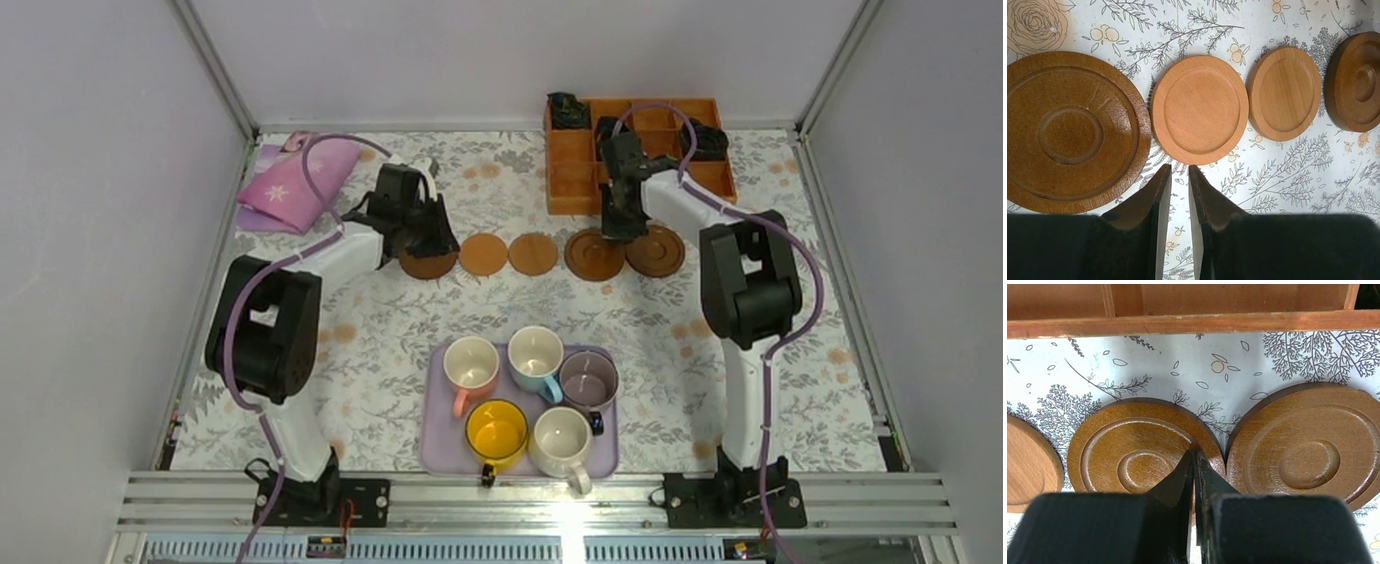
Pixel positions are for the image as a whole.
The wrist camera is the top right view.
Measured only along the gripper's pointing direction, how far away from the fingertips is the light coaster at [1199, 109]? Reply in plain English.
Moving straight along its axis, the tool tip reaches the level of the light coaster at [1199, 109] after 65 mm.
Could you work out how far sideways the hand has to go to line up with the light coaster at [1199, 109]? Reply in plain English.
The left/right gap between the gripper fingers and the light coaster at [1199, 109] measures 16 mm right.
